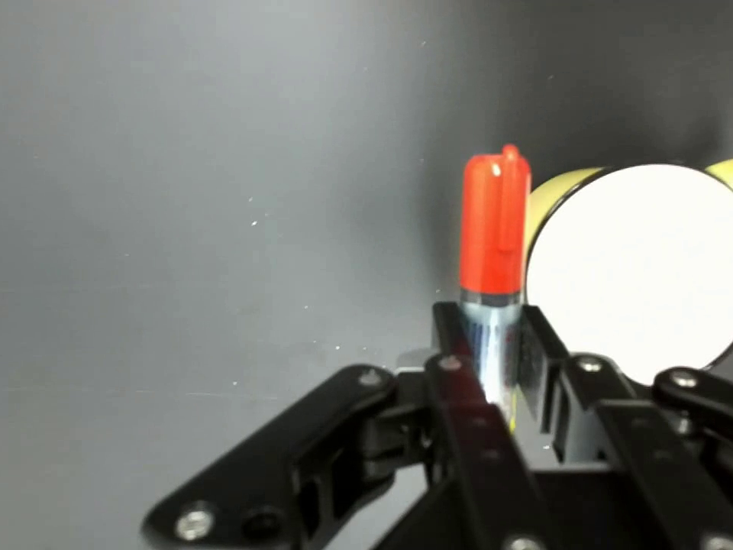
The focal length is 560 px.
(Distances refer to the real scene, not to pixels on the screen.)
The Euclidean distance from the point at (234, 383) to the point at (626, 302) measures 22.2 cm.
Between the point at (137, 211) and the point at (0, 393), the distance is 14.4 cm.
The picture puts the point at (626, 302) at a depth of 22.5 cm.
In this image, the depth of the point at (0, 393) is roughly 34.7 cm.
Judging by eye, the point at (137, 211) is 31.8 cm from the camera.
